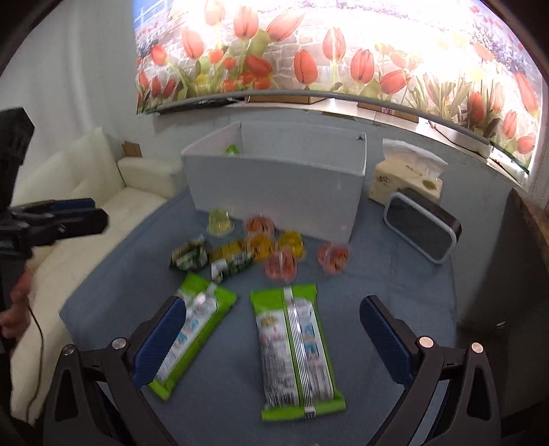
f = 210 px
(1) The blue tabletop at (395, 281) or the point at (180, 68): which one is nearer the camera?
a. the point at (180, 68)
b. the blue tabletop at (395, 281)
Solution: b.
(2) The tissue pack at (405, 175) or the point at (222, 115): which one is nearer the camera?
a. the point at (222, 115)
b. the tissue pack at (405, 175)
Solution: b.
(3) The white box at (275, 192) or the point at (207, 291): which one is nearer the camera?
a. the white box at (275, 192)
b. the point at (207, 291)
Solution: b.
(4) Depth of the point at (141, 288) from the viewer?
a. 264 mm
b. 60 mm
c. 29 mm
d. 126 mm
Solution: a.
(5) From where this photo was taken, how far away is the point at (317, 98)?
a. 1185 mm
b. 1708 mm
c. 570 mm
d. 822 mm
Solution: c.
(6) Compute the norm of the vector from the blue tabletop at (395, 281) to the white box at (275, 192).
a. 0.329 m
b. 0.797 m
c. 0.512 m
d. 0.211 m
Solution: d.
